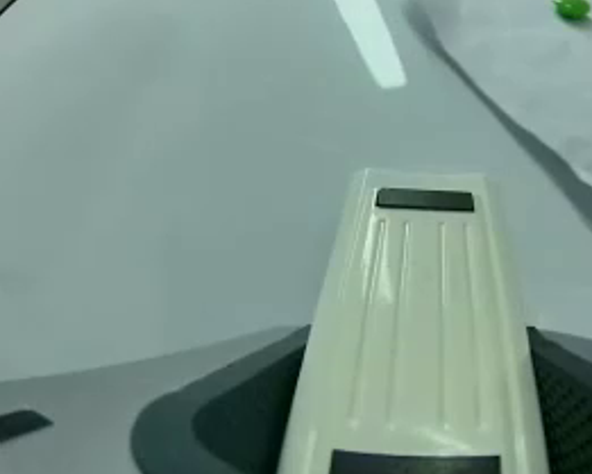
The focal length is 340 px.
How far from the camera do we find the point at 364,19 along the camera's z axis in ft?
0.636

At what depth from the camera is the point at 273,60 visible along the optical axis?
0.197 m

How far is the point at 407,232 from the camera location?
9.7 cm

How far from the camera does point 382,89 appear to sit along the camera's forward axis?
16.6cm

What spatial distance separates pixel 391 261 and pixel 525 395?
0.048 m

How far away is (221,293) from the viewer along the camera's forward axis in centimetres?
14.8

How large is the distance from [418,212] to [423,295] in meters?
0.027

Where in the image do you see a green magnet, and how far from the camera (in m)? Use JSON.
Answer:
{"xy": [570, 7], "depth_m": 0.146}

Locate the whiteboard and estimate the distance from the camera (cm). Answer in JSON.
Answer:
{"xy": [125, 193], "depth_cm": 18.4}

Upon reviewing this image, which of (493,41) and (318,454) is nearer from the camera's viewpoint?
(318,454)

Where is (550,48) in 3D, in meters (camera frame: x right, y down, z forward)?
(0.146, -0.110, 0.144)

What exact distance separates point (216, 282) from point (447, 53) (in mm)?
168

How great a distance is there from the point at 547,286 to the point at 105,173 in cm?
22.5

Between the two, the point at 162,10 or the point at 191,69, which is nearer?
the point at 191,69

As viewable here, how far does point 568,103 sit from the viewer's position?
5.04 inches

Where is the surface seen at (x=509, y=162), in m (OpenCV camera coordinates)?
(0.094, -0.031, 0.131)

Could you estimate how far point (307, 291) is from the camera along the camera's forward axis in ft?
0.452

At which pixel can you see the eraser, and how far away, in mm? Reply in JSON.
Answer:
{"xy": [418, 329], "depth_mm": 82}

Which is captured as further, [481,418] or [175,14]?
[175,14]

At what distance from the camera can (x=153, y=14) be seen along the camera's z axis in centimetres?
26.3
